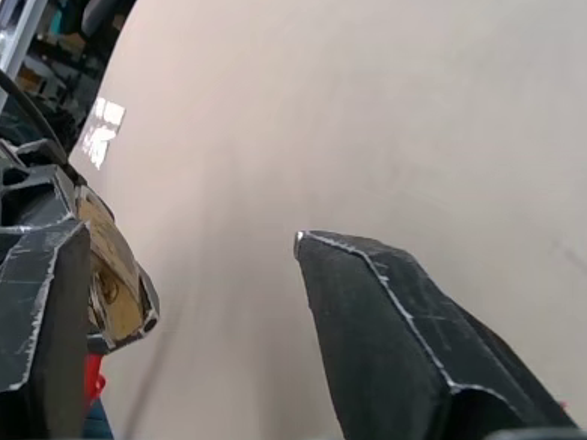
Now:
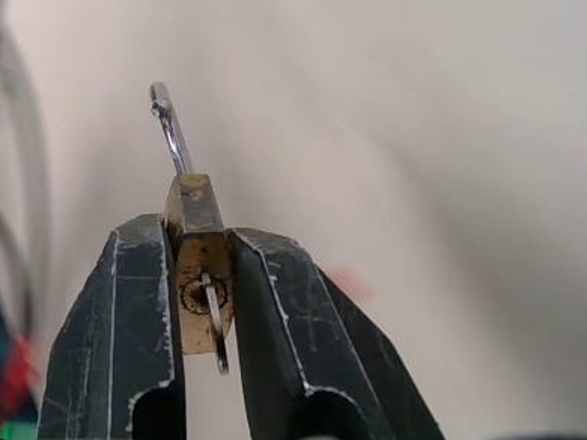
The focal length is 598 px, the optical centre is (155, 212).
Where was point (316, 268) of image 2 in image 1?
on the gripper
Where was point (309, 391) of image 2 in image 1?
on the gripper
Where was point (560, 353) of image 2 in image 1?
out of view
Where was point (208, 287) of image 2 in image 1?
moved
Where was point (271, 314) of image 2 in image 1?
on the gripper
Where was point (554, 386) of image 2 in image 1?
out of view
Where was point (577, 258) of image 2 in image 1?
out of view
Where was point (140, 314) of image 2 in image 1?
on the gripper
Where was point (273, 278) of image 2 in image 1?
on the gripper
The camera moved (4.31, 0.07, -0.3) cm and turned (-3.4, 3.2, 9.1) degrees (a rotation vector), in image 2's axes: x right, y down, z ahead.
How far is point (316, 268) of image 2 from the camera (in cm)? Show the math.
In image 1: it moves with the camera, so can't triangulate
Depth ≈ 8.1 cm
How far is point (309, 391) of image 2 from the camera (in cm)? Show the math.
In image 1: it moves with the camera, so can't triangulate
Depth ≈ 6.2 cm
